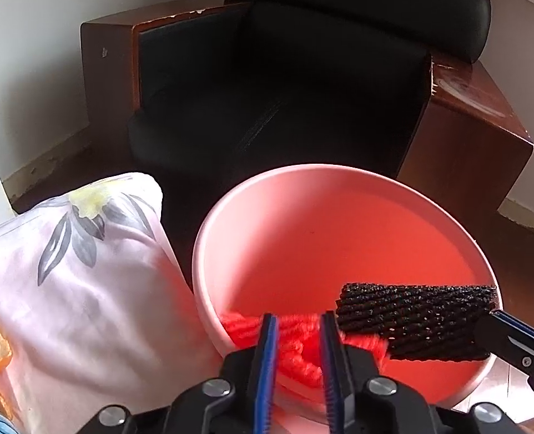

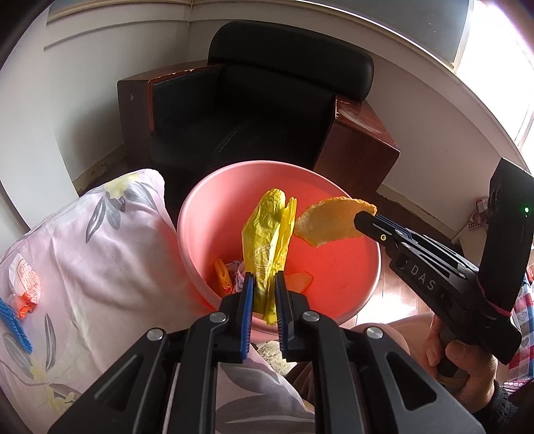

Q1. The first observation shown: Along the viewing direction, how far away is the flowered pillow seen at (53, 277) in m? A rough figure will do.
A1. About 0.22m

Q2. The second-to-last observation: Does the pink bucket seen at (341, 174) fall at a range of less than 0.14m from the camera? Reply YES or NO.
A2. NO

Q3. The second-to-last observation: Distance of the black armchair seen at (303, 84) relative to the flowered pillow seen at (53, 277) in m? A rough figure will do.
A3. About 0.79m

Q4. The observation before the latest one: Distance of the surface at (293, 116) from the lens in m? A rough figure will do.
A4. About 0.70m

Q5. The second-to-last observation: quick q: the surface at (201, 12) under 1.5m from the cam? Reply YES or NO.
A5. YES

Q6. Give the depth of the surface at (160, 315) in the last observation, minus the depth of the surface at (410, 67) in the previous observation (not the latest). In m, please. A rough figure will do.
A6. -0.62m

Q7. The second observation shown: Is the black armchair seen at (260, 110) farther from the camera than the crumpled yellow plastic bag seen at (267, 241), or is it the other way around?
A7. The black armchair

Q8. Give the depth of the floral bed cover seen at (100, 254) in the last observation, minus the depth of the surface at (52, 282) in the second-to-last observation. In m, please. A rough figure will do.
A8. -0.04m

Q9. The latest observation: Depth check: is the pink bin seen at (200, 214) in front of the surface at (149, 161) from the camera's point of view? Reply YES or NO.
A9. YES

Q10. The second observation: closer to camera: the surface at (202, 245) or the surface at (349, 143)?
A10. The surface at (202, 245)

